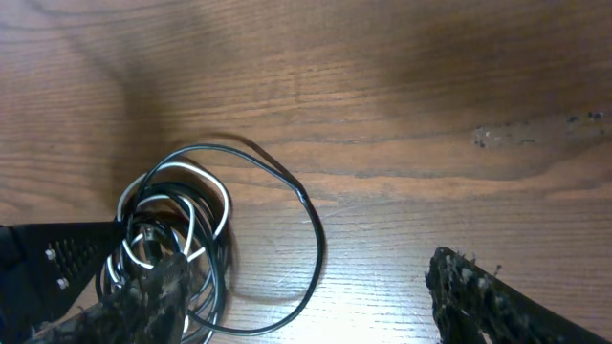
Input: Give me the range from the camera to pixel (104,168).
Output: Looks like 12.6in.
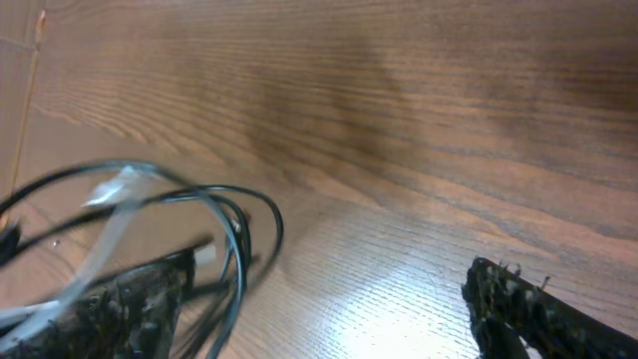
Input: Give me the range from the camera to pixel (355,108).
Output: Looks like 10.4in.
